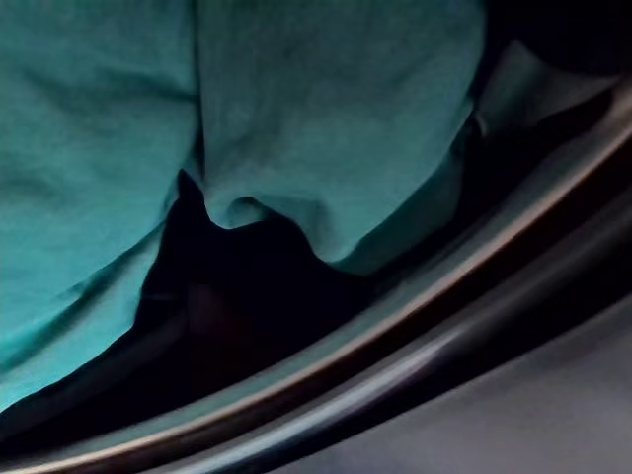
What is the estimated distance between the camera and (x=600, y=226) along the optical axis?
4.3 cm

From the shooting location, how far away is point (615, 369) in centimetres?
4.8

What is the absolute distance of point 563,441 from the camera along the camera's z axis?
0.052 metres

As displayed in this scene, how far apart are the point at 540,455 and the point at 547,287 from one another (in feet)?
0.110

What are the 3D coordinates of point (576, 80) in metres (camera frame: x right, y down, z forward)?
(0.036, -0.024, 0.043)

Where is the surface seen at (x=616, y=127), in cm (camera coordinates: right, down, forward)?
(4.6, -1.8, 4.7)

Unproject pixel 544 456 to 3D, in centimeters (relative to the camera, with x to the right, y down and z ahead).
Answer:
(4.0, 3.9, 5.4)

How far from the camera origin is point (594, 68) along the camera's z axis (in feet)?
0.135

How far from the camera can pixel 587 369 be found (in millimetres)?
49

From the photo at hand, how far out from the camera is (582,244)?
4.4 centimetres

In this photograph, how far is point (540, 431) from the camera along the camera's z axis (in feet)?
0.176

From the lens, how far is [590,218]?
43mm

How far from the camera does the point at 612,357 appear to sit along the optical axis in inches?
1.88
